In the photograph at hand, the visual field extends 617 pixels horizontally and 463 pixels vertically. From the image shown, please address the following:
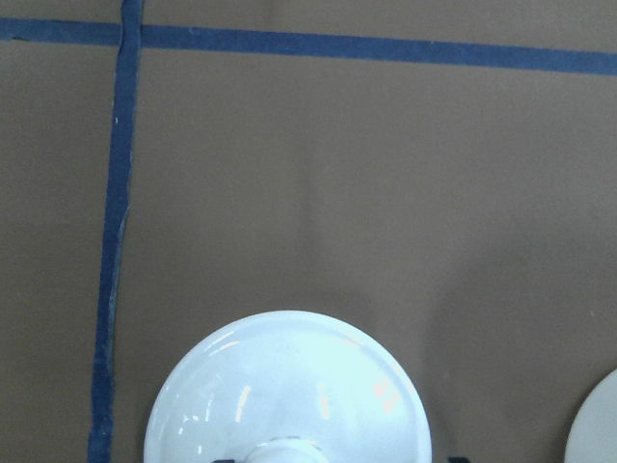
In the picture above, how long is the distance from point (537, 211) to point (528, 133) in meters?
0.034

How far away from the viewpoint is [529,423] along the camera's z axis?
0.187 m

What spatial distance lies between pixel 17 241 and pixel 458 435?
0.201 meters

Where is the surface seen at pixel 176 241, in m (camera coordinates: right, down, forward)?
(-0.055, 0.003, 0.187)

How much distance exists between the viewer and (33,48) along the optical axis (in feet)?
0.622

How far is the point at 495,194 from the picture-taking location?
0.191 meters

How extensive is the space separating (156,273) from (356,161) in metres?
0.096

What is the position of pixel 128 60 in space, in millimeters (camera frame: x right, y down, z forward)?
(-76, -74, 190)

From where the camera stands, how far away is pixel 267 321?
181 mm

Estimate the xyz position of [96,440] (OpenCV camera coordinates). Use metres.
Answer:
(-0.087, 0.085, 0.183)

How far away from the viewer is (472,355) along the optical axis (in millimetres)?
188

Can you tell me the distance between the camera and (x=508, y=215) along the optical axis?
19.1cm

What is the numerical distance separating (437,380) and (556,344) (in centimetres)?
5.3

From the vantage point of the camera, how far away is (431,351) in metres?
0.188

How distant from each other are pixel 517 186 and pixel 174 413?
16.9 centimetres

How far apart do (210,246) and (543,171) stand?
0.145 metres

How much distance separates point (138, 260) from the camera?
18.7 cm

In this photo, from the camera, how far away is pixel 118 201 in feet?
0.615
